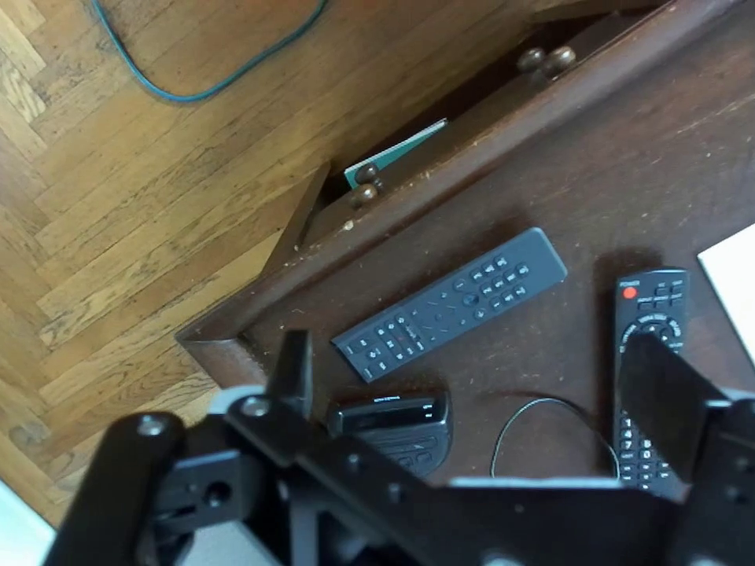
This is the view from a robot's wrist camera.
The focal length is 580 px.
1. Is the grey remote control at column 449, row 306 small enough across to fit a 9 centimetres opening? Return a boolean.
True
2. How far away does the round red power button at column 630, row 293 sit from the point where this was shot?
39.9 centimetres.
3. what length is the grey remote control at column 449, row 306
17.1 centimetres.
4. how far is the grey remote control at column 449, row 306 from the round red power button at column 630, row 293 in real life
12.4 centimetres.
